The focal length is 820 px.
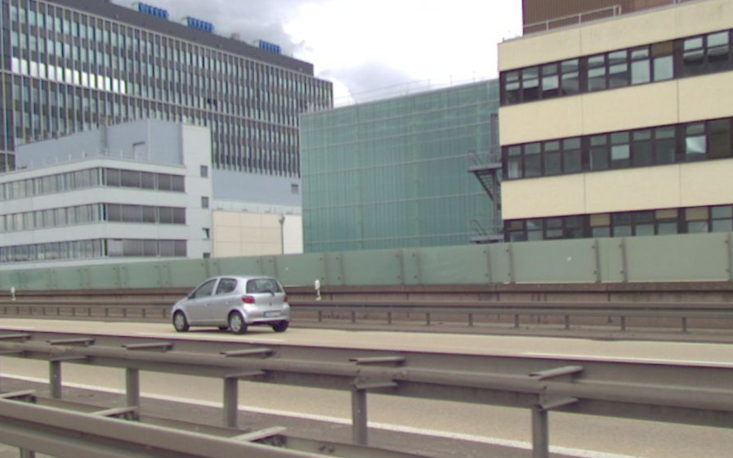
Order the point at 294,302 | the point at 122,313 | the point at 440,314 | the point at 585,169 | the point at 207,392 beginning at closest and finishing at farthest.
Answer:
the point at 207,392
the point at 294,302
the point at 440,314
the point at 122,313
the point at 585,169

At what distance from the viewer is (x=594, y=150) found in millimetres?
49539

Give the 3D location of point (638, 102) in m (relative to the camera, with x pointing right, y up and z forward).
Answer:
(14.24, 6.36, 43.53)

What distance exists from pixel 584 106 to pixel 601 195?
4.81m

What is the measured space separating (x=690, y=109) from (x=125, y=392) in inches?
1539

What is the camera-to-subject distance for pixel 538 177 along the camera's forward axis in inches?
1834

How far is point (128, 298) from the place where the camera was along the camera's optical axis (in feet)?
107

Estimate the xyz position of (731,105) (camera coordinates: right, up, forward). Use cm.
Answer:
(1793, 584, 4095)

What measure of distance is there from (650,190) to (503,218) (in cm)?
842

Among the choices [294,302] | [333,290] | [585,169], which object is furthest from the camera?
[585,169]

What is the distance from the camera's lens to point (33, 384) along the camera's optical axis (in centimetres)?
926

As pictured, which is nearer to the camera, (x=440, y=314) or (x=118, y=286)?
(x=440, y=314)

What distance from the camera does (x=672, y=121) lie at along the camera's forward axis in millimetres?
42520

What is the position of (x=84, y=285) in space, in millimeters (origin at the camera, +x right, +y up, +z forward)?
(-12114, -2344, 34609)

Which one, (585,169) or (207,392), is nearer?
(207,392)

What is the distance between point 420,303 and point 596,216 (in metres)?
26.2

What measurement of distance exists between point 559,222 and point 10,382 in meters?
39.5

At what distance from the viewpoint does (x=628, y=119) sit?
4378 cm

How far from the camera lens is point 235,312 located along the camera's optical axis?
20138mm

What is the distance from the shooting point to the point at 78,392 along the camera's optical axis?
8.56 m

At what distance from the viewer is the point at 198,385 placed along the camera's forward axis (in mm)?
9684

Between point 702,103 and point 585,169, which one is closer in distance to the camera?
point 702,103

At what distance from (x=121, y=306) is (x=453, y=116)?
34.2 meters
